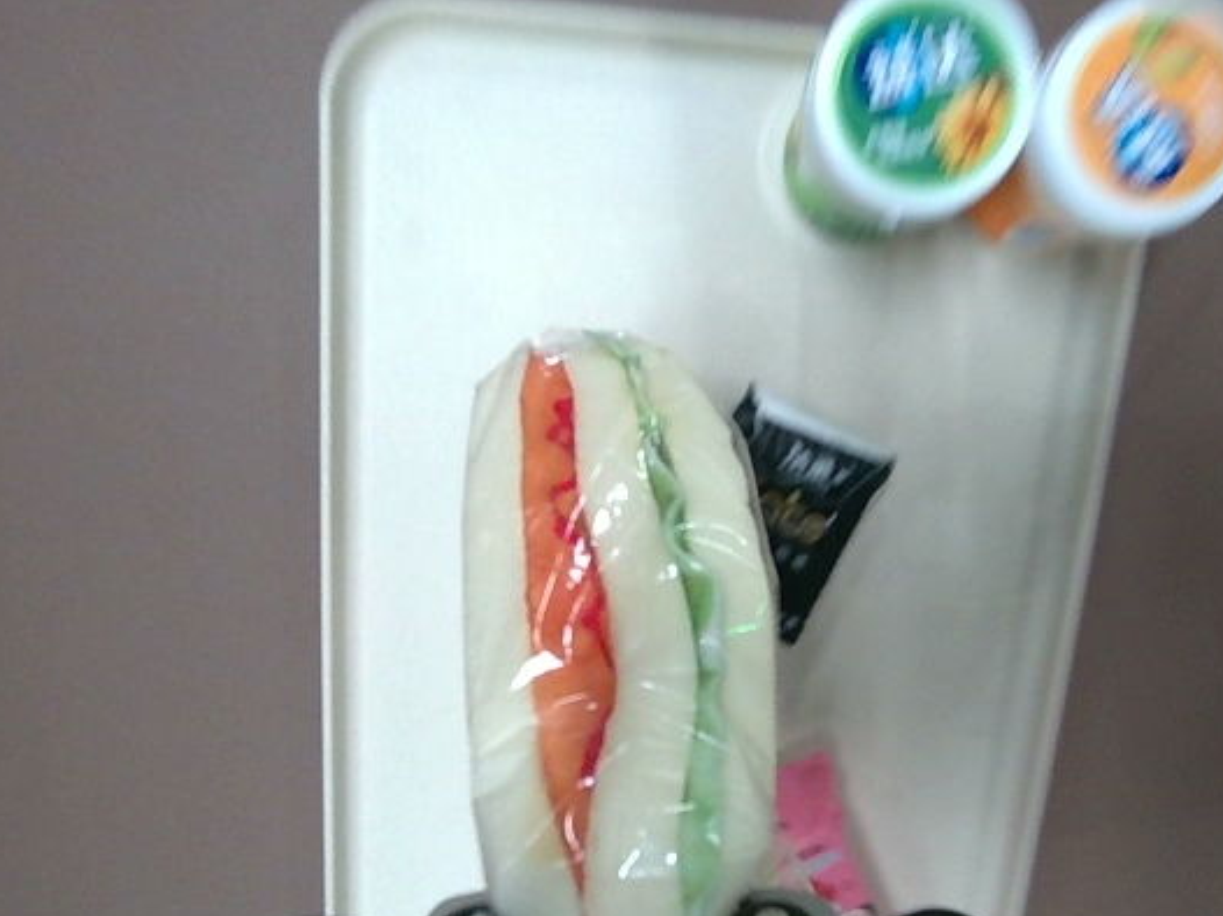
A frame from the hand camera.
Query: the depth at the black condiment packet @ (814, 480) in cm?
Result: 28.3 cm or so.
